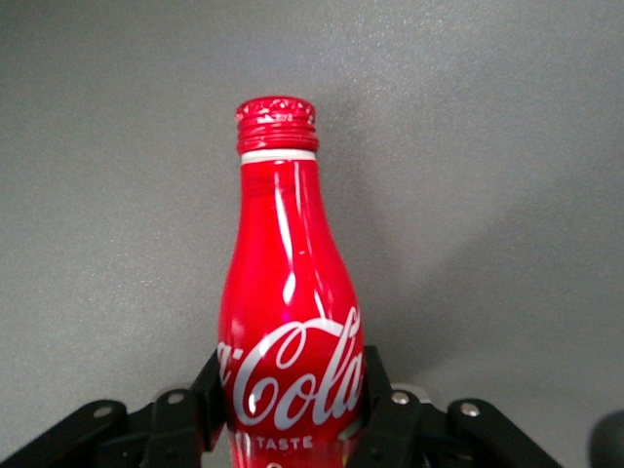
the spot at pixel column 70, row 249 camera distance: 17 cm.
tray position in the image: Not found.
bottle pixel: column 288, row 322
